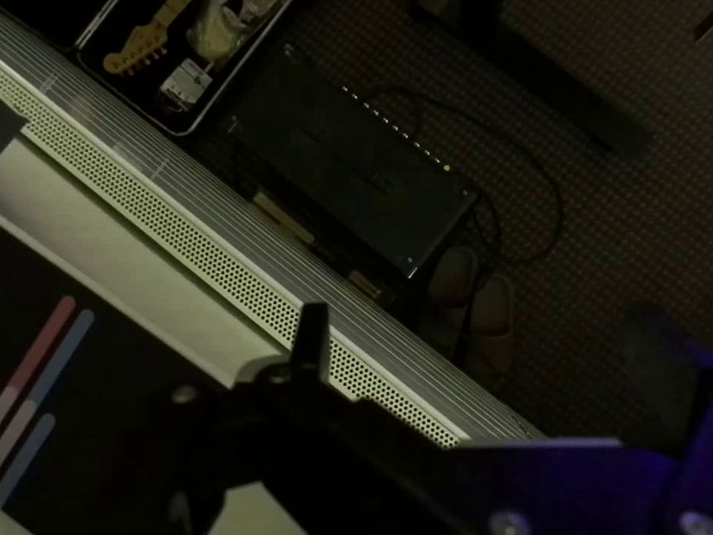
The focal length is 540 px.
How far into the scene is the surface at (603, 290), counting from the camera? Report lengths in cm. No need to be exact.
132 cm
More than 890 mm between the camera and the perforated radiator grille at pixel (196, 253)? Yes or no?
no
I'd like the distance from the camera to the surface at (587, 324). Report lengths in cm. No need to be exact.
133 cm
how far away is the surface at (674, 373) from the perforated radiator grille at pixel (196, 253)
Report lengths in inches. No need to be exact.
17 in
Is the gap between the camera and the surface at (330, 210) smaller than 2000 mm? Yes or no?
yes
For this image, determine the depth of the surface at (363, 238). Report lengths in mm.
983 mm
